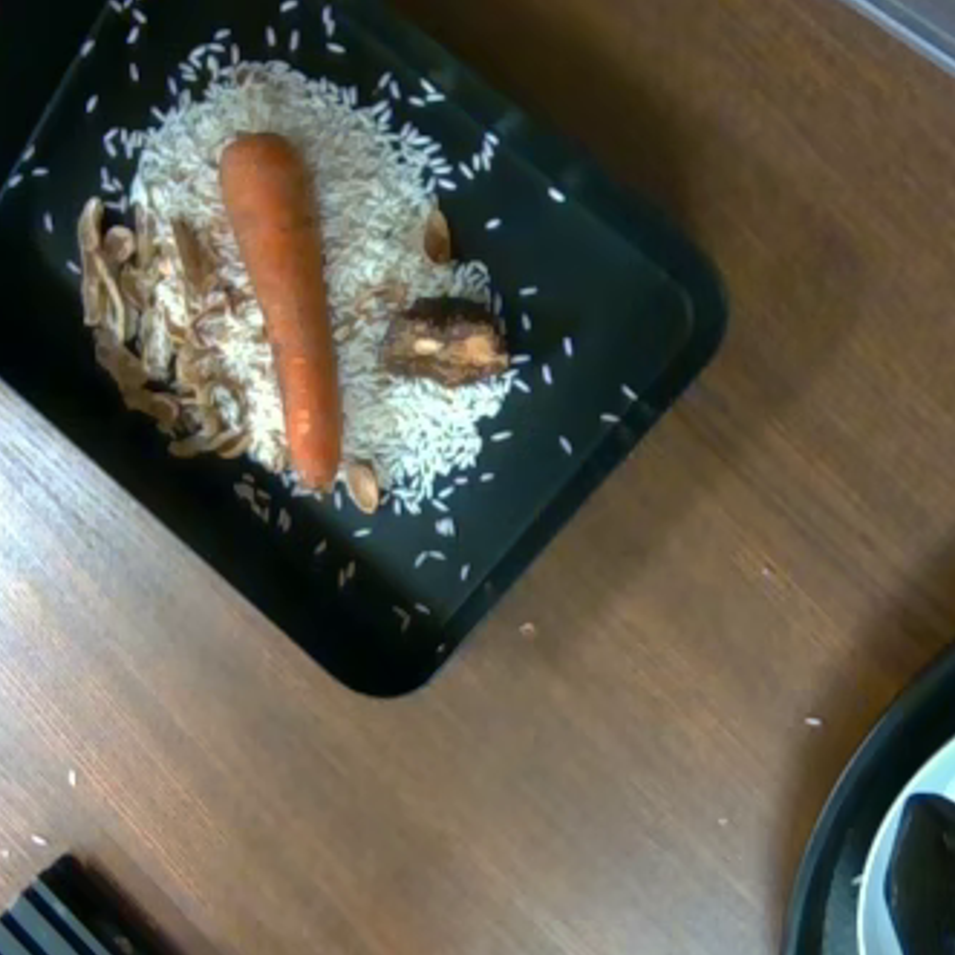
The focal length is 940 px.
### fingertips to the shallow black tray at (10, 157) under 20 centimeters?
nope

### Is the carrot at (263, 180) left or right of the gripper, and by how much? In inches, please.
2.4 inches left

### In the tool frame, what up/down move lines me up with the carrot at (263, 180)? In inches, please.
1.4 inches up

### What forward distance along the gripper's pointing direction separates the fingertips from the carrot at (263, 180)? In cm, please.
approximately 26.6 centimeters

